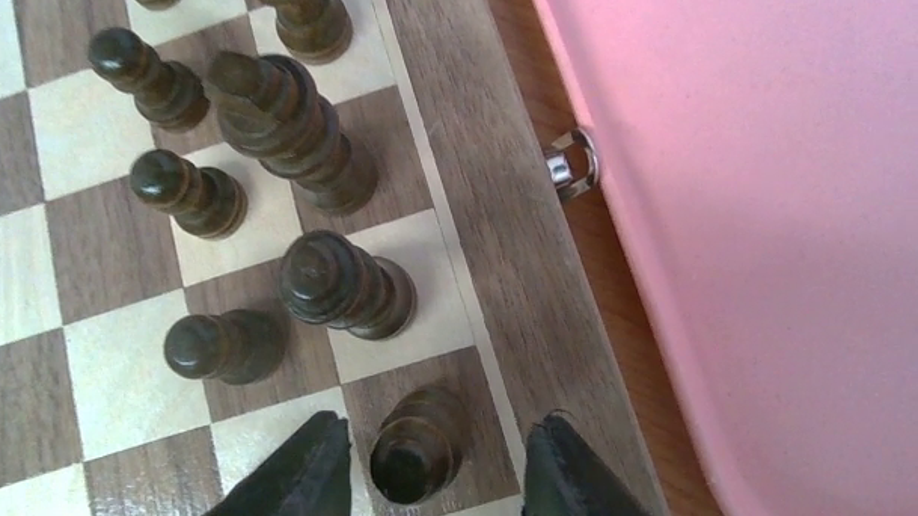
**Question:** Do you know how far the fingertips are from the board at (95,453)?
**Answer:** Distance is 8.3 centimeters.

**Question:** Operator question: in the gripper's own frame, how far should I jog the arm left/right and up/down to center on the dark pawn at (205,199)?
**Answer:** Go 5.0 centimeters to the left and 2.6 centimeters up.

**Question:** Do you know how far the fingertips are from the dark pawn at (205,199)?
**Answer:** Distance is 7.0 centimeters.

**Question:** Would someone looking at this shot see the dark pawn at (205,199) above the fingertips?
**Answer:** Yes.

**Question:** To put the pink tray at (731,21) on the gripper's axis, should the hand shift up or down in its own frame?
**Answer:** Move up.

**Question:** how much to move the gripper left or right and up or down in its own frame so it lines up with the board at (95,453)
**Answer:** To line the gripper up with the board at (95,453) in its own frame, it should move 7.6 centimeters to the left and 2.6 centimeters down.

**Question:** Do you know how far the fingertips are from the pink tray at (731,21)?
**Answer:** Distance is 13.0 centimeters.

